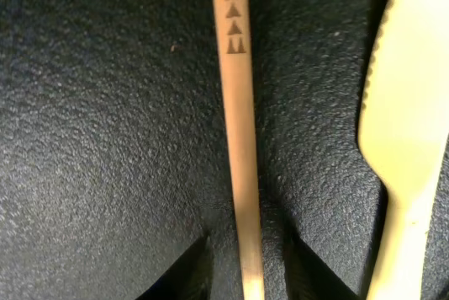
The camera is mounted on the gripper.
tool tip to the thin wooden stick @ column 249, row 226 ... 1.3 cm
